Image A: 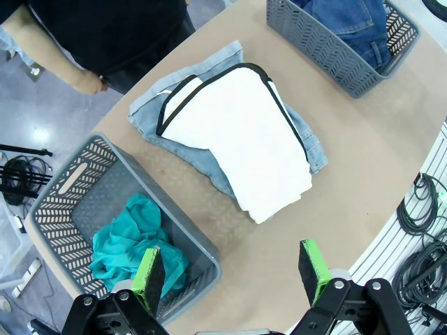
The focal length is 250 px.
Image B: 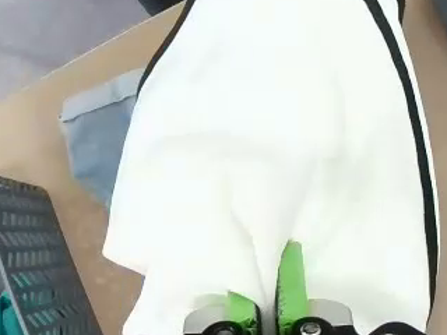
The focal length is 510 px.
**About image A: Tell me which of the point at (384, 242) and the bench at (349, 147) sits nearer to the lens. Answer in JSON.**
{"answer": "bench at (349, 147)"}

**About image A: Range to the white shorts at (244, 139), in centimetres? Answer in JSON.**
{"answer_cm": 43.0}

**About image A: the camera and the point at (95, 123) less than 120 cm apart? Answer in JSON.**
{"answer": false}

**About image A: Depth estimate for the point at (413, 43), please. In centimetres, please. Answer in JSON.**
{"answer_cm": 36.3}

